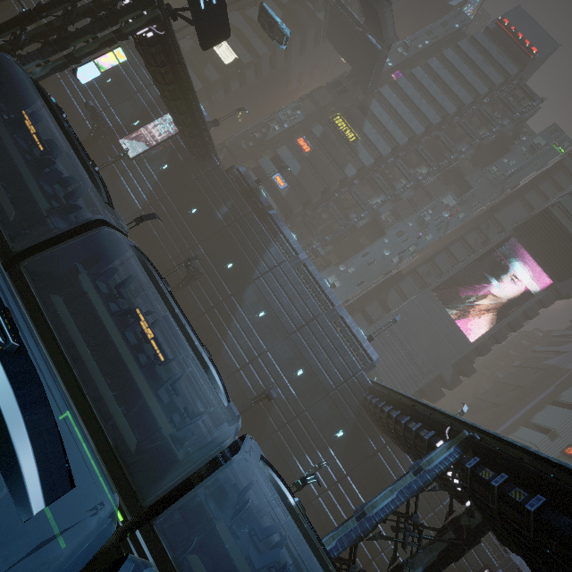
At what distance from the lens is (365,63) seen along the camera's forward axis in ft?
131

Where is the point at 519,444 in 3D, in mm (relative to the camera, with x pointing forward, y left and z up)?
(9141, -7470, -5070)

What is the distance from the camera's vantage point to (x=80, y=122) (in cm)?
2947

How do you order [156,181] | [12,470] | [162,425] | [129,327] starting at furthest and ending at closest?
1. [156,181]
2. [129,327]
3. [162,425]
4. [12,470]

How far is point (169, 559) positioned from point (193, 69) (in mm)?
58513

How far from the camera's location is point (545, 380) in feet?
175

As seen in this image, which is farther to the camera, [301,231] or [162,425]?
[301,231]

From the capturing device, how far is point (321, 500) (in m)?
23.2

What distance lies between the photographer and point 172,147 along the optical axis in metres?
29.0

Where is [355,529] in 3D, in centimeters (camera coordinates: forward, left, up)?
(1105, -268, -941)

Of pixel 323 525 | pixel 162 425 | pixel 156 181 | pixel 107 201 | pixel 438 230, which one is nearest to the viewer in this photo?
pixel 162 425

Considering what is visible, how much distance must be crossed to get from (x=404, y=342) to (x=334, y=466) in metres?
18.6

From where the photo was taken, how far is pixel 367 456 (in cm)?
2395

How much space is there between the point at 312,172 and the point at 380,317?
2226 cm

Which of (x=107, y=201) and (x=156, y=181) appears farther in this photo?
(x=156, y=181)

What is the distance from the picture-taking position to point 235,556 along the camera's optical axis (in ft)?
24.7

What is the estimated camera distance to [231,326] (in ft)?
84.3

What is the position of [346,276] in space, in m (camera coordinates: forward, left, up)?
(39.59, -8.35, 1.30)

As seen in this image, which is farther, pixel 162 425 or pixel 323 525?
pixel 323 525

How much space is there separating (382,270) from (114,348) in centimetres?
3577

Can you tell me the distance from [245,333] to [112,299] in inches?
631

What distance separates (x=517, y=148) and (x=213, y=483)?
57721mm

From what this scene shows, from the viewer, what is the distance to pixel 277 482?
8.62m
